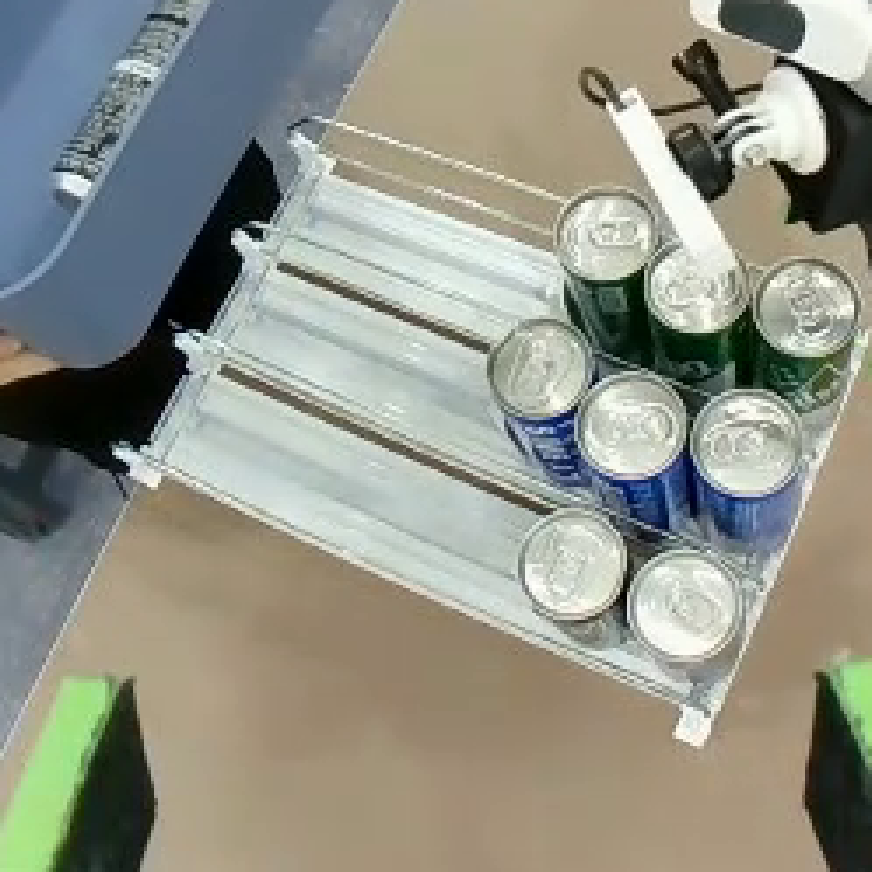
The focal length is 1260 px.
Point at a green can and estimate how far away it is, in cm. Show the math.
Location: (698, 309)
Opposite edges: (653, 327), (747, 327)
Apparent span = 747 - 653 = 94 px
Actual span ≈ 4.5 cm
Distance from the camera = focal length · actual span / apparent span = 1260 · 4.5 / 94 = 60.3 cm
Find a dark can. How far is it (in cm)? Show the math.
Location: (635, 414)
Opposite edges: (583, 456), (684, 449)
Apparent span = √((684 - 583)² + (456 - 449)²) = 101 px
Actual span ≈ 4.6 cm
Distance from the camera = focal length · actual span / apparent span = 1260 · 4.6 / 101 = 57.4 cm
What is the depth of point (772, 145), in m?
0.426
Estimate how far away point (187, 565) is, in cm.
73.3
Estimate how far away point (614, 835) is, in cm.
63.0
